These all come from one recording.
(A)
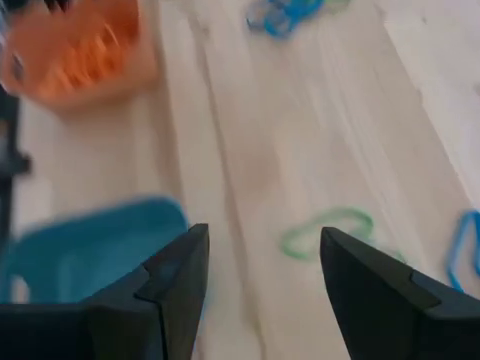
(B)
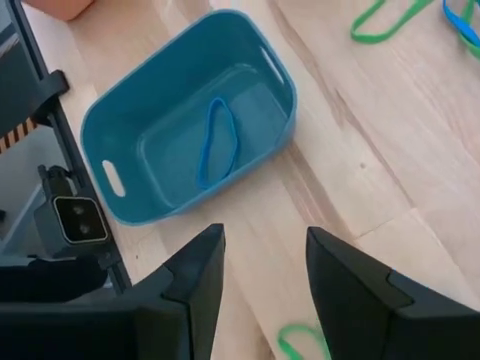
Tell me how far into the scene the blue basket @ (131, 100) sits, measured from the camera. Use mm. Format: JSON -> {"value_mm": 256}
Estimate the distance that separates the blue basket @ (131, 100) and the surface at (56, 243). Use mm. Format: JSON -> {"value_mm": 128}
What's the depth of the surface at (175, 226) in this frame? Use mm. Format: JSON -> {"value_mm": 278}
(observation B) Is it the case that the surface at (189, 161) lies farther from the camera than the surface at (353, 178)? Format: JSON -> {"value": true}
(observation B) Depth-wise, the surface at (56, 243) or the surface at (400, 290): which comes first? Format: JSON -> {"value": "surface at (400, 290)"}
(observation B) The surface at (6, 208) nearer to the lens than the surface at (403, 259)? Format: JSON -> {"value": false}
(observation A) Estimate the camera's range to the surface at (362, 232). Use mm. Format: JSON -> {"value_mm": 266}
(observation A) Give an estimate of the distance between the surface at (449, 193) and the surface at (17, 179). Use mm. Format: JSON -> {"value_mm": 423}
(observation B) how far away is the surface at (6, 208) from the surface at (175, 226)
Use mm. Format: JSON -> {"value_mm": 1596}
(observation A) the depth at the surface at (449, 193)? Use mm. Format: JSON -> {"value_mm": 264}
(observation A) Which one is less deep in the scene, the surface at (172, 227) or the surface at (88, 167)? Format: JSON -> {"value": "surface at (172, 227)"}
